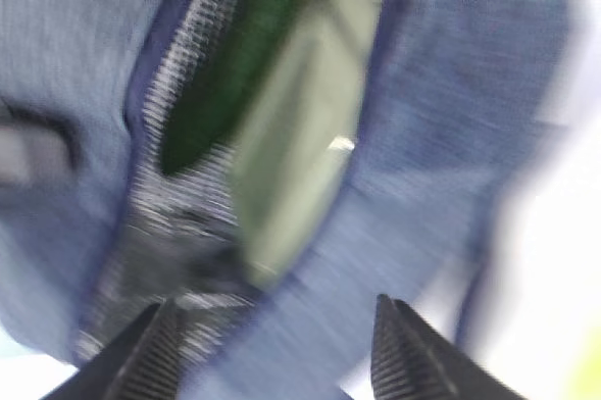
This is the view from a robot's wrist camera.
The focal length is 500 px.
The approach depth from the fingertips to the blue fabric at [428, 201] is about 0.05 metres.
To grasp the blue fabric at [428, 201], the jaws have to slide right.
